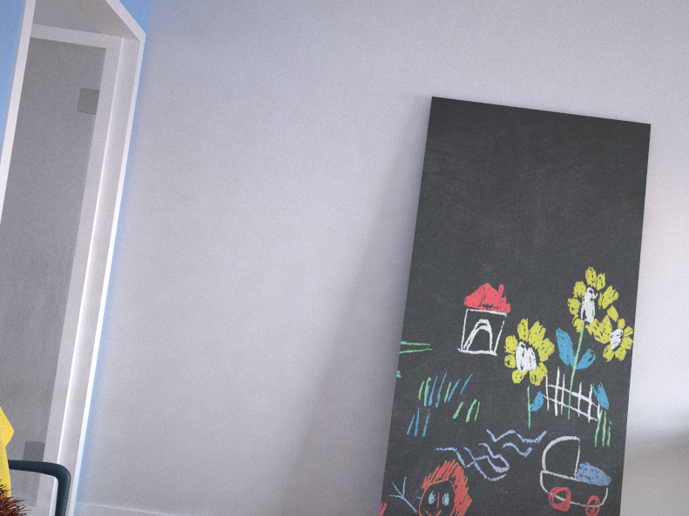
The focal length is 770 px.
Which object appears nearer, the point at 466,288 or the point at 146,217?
the point at 466,288

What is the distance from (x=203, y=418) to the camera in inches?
131

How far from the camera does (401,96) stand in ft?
11.2

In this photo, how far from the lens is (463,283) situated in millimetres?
3212

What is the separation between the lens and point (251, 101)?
11.3 feet

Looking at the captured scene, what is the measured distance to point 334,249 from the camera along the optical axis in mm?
3363

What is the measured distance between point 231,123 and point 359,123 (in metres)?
0.56

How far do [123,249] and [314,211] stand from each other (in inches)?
33.5

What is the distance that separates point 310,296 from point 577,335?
3.74 ft

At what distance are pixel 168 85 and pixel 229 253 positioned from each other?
0.80 m

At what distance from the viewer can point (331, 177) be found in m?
3.39

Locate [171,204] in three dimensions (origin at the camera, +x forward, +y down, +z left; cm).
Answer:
(342, -23, 76)

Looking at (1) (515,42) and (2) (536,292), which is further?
(1) (515,42)

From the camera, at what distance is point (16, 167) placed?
3331mm

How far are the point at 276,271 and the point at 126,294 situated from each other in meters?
0.66

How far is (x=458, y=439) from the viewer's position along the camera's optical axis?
309 cm

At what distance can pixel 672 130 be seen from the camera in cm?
334

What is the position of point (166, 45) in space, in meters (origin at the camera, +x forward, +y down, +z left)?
(3.48, -0.94, 0.78)

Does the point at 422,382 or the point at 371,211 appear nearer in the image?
the point at 422,382

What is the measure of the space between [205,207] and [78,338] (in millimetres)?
768

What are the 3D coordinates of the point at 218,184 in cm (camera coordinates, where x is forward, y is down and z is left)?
(342, -32, 55)
